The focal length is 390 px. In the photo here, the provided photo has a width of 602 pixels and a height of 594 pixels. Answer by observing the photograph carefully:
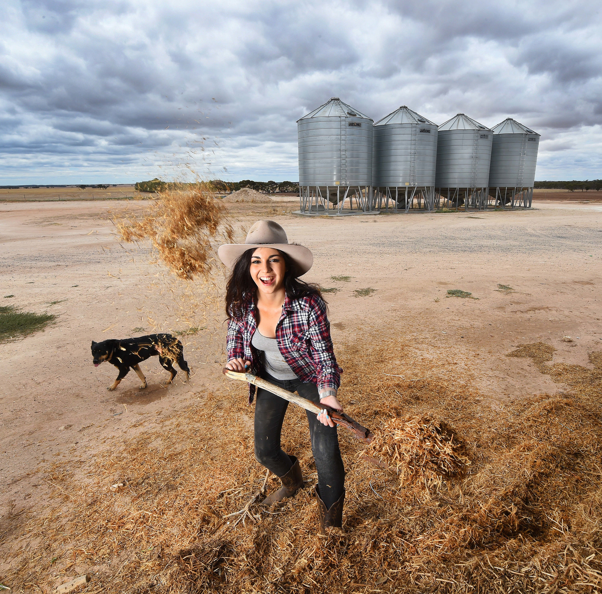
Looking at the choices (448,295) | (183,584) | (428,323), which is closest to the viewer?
(183,584)

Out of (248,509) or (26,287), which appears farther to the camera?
(26,287)

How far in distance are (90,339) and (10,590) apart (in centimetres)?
465

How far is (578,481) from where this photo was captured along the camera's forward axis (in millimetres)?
3121

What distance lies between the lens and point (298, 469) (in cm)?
311

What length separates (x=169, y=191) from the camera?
13.8 ft

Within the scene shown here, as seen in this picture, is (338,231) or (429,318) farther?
(338,231)

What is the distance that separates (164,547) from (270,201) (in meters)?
45.1

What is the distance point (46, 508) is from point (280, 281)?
2711 mm

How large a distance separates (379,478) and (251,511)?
1.11m

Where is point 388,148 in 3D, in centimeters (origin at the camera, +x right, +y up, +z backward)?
(662, 1121, -2914)

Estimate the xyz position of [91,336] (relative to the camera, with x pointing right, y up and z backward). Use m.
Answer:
(-3.67, -0.69, -6.75)

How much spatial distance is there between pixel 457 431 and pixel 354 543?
1.83 meters

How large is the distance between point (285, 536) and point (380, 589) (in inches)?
28.1

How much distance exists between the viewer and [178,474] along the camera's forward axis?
11.4ft

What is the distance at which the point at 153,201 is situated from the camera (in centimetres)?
429

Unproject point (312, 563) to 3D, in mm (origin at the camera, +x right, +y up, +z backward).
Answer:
(77, -1727, -2500)

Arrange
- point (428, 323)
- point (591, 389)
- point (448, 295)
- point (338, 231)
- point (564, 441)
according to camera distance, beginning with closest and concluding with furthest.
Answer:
point (564, 441)
point (591, 389)
point (428, 323)
point (448, 295)
point (338, 231)

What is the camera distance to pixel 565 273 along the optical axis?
1050 centimetres

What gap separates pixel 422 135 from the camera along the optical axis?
28578 mm

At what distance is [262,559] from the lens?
2.58 metres

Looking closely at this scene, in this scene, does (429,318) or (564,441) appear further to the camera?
(429,318)

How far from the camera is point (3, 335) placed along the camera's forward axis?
6.81m
